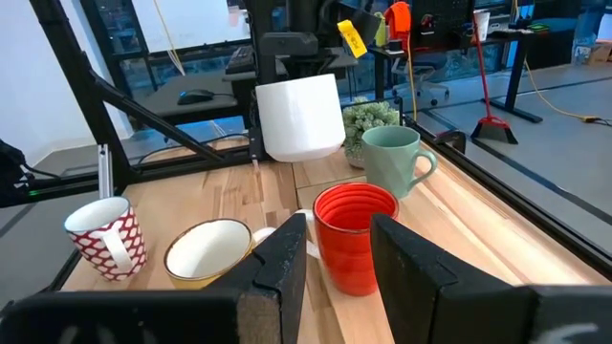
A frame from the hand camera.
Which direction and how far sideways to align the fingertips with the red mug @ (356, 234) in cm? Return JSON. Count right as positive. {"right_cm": 3.0}
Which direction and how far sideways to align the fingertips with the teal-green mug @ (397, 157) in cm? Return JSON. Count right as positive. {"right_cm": 11.2}
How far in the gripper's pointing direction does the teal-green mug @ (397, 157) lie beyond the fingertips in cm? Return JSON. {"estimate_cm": 33.2}
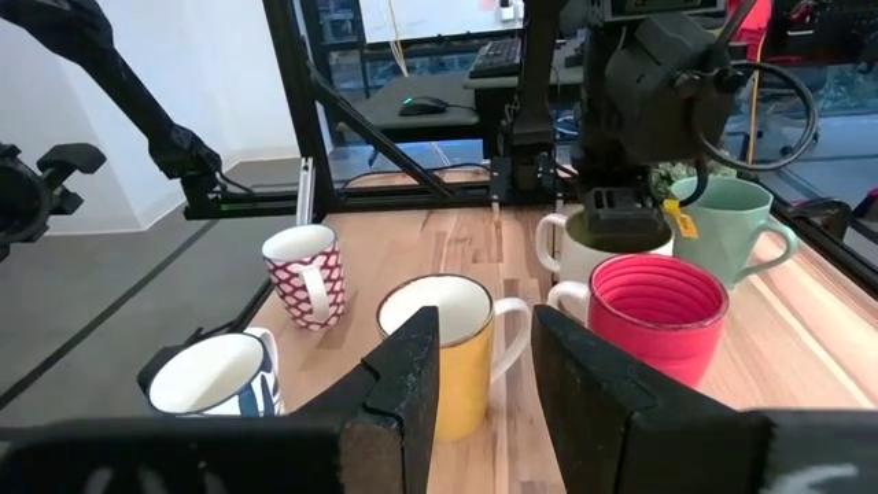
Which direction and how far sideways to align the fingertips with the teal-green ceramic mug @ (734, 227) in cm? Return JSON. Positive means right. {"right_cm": 25.1}
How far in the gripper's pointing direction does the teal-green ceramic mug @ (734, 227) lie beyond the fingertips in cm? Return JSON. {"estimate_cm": 28.9}
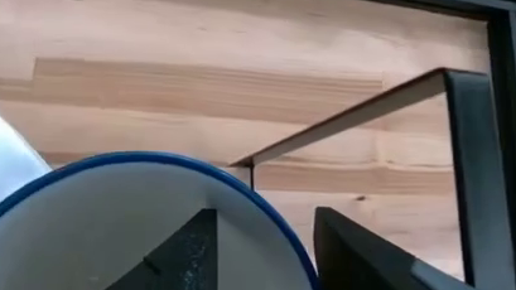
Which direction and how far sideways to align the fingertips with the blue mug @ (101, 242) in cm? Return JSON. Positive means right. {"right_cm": -4.6}
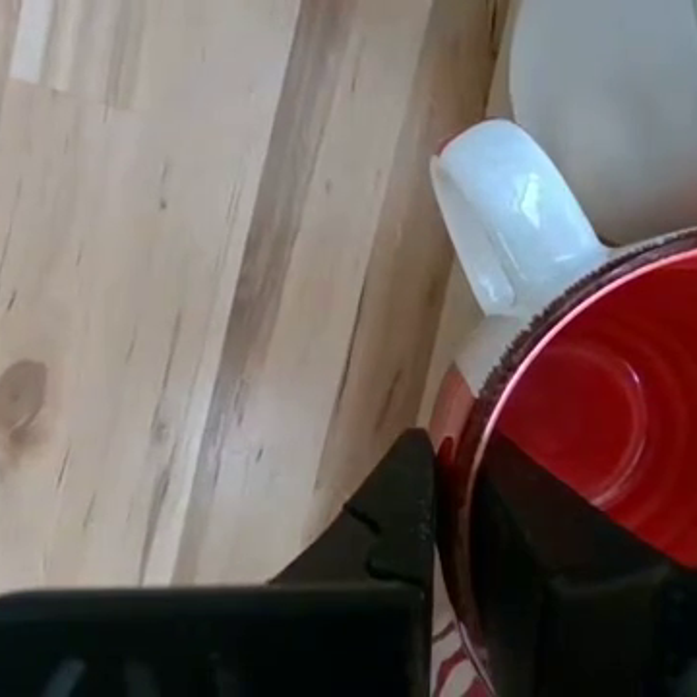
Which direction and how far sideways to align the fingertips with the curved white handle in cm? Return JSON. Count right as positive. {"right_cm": 0.9}
